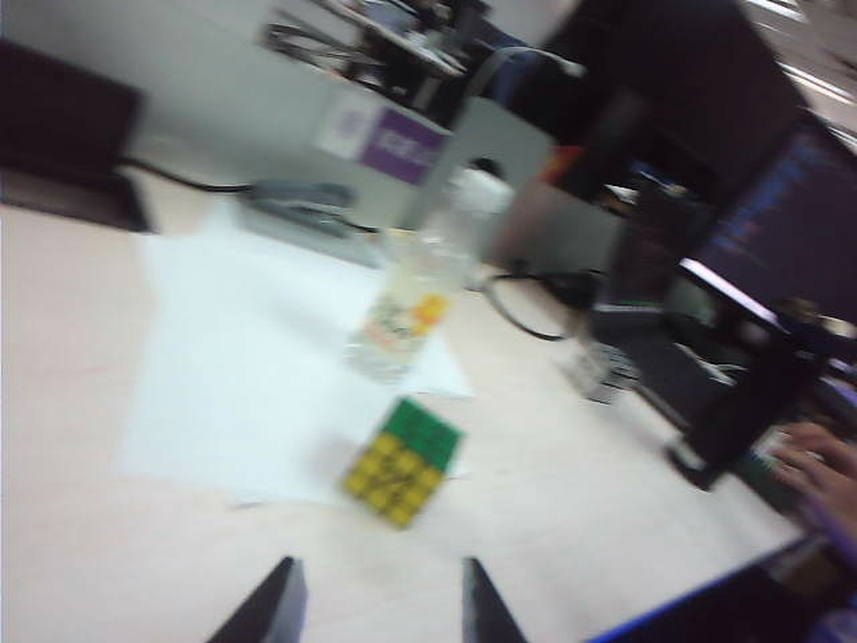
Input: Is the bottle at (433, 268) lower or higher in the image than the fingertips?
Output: higher
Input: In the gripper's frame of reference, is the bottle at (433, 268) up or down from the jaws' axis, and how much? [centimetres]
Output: 12.9 centimetres down
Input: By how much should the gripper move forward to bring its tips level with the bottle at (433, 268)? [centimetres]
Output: about 40.6 centimetres
